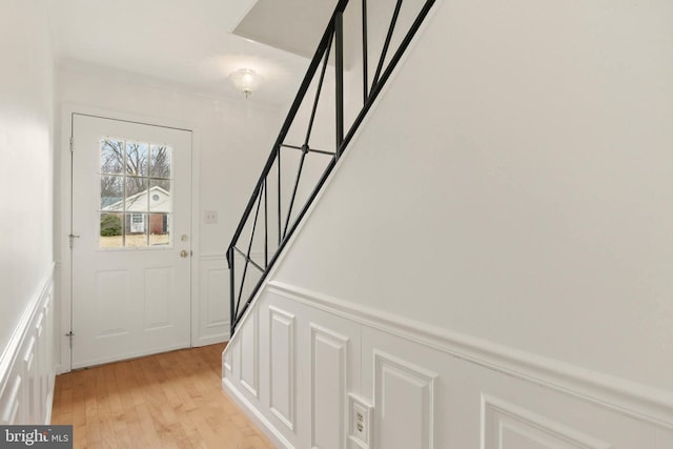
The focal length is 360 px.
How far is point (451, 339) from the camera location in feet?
3.29

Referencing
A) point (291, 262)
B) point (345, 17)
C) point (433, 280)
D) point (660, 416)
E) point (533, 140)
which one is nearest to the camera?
point (660, 416)

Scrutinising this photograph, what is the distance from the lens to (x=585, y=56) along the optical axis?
2.48 ft

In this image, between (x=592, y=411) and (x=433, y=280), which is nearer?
(x=592, y=411)

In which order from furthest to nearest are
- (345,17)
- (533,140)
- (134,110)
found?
(134,110) > (345,17) > (533,140)

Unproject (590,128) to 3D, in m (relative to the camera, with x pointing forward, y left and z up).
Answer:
(0.75, -0.52, 0.20)

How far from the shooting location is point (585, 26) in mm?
755

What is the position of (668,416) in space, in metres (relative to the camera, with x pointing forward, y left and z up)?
(0.65, -0.59, -0.34)

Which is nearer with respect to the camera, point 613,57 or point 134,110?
point 613,57

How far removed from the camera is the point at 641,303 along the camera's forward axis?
26.8 inches

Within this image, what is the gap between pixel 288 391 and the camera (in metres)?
1.77

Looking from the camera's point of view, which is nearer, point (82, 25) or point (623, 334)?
point (623, 334)

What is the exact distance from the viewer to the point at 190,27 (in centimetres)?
234

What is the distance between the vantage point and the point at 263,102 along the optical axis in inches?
146

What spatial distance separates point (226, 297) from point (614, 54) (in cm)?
348

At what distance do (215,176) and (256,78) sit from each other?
102 cm

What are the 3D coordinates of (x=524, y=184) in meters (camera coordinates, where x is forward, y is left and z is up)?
(0.86, -0.44, 0.09)

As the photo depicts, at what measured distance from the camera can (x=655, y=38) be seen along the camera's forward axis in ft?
2.17

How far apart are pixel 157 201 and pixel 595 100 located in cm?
326

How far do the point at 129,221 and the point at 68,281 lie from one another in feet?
2.07

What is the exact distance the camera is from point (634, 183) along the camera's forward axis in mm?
688

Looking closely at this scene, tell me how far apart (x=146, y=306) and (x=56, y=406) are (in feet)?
3.19

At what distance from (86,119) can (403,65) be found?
2.82 metres
